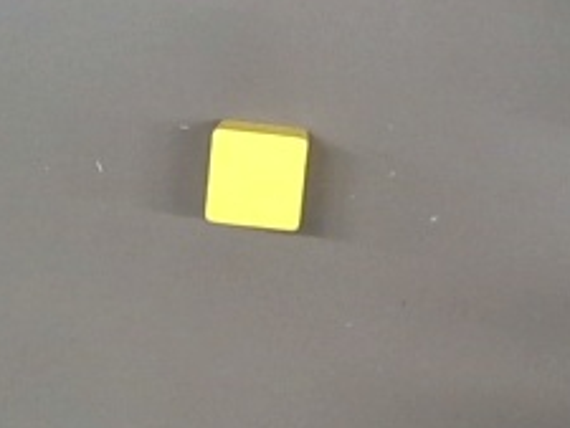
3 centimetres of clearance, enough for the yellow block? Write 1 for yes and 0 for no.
0

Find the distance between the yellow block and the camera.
50.2 centimetres

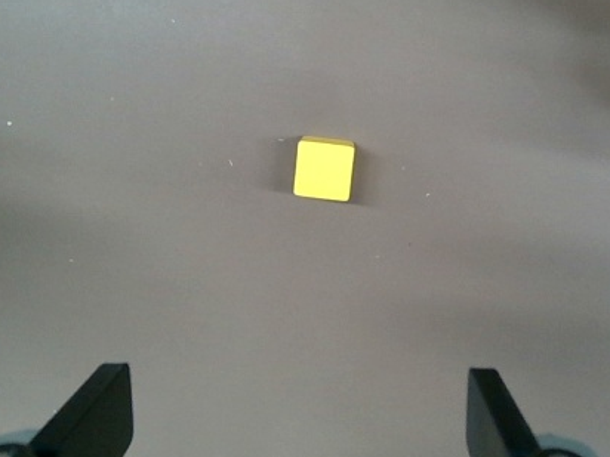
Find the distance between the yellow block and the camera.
49.9 centimetres

